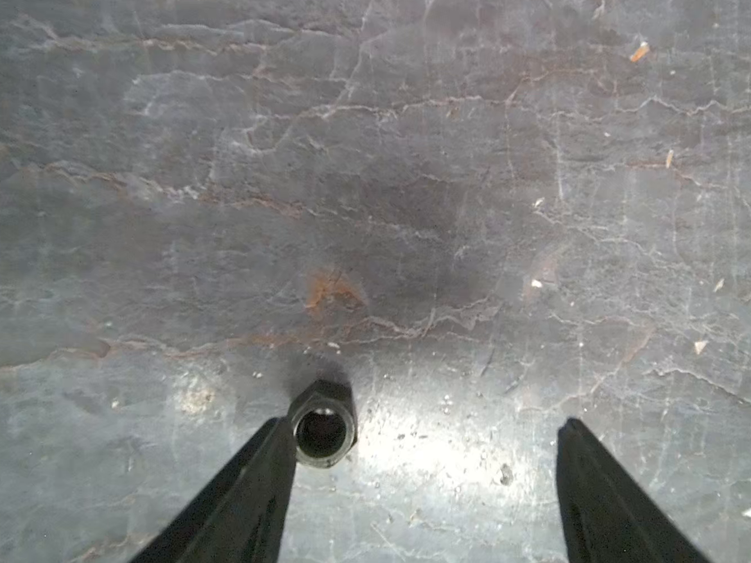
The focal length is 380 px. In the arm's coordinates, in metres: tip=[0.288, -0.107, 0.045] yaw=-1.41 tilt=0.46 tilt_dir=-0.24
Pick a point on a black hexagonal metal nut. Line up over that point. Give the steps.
Black hexagonal metal nut: at (323, 423)
Where the gripper would land: (397, 378)
Gap right in the image ≈ -0.025 m
Gap up in the image ≈ -0.009 m
Image right, in the arm's axes = (cos(yaw), sin(yaw)) = (cos(-1.41), sin(-1.41)) = (0.160, -0.987)
Image up, in the arm's axes = (-sin(yaw), cos(yaw)) = (0.987, 0.160)
Move = gap right · image right + gap up · image up = -0.025 · (0.160, -0.987) + (-0.009) · (0.987, 0.160) = (-0.013, 0.023) m
Goal = tip + move = (0.288, -0.107) + (-0.013, 0.023) = (0.275, -0.084) m
Distance to move = √((-0.013)² + 0.023²) = 0.026 m
Lined up already (within 0.02 m)? 0.026 ≥ 0.02, so no
